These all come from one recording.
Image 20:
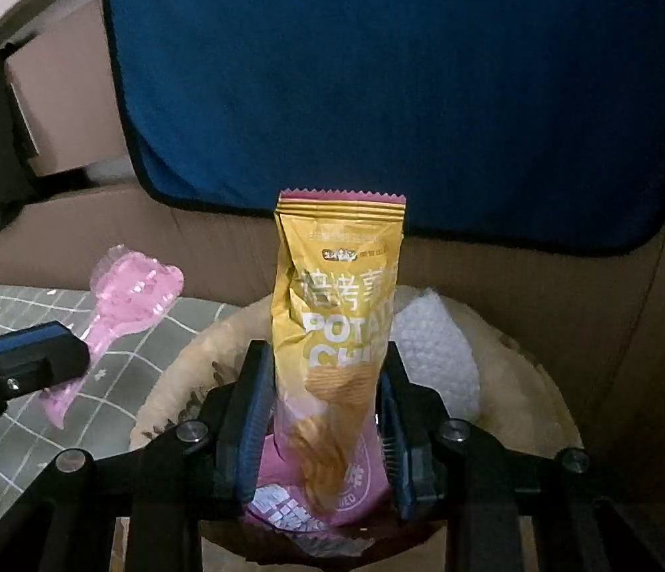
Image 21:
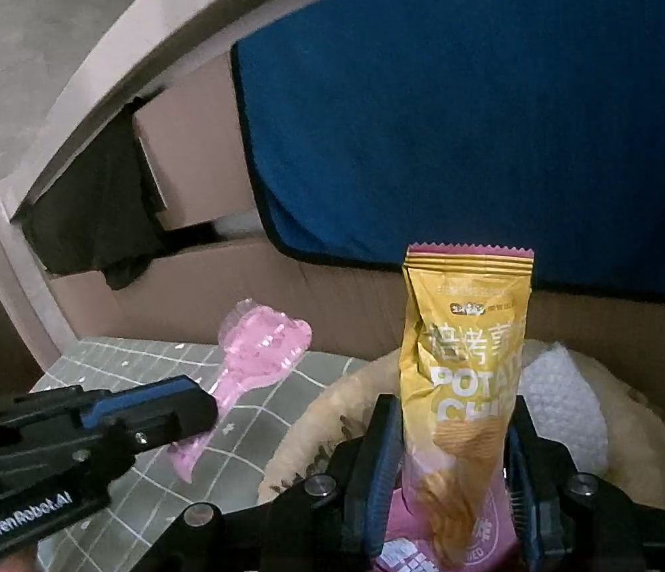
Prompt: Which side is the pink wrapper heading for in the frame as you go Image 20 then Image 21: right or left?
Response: right

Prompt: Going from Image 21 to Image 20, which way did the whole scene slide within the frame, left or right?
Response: left

